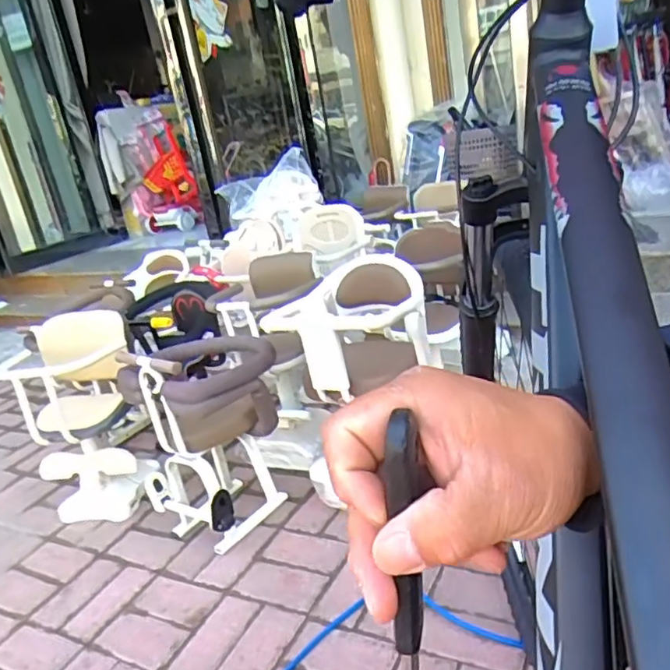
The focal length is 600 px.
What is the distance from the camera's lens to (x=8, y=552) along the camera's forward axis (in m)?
1.446

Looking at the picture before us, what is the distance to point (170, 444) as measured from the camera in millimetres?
1293

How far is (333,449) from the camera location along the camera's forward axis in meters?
0.249

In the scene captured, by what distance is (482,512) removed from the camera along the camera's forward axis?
0.738 feet

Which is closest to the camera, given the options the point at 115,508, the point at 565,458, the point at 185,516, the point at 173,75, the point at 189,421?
the point at 565,458

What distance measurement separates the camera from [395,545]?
0.755 ft

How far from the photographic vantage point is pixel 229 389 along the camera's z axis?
1.205 metres

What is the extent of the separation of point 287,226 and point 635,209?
53.26 inches

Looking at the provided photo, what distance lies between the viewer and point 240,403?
1.281 m

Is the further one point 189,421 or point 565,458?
point 189,421

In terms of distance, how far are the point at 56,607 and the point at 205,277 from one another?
36.85 inches

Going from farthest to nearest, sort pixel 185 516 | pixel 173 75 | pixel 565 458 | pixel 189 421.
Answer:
pixel 173 75
pixel 185 516
pixel 189 421
pixel 565 458

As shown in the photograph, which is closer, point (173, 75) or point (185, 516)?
point (185, 516)

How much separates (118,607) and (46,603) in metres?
0.167

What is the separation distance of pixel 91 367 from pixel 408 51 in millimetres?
1411

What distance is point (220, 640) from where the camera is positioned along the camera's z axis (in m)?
1.107

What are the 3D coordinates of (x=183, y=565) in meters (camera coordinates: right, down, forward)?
(-0.325, 0.497, 1.303)

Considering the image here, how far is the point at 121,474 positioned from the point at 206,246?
921 mm

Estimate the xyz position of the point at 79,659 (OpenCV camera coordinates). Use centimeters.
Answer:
(-46.4, 59.1, 111.3)

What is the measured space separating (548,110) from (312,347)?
2.859 feet

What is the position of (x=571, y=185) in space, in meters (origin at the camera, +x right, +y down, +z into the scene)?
(0.142, -0.090, 0.352)

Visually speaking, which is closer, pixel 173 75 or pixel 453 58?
pixel 453 58

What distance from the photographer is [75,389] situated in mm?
1661
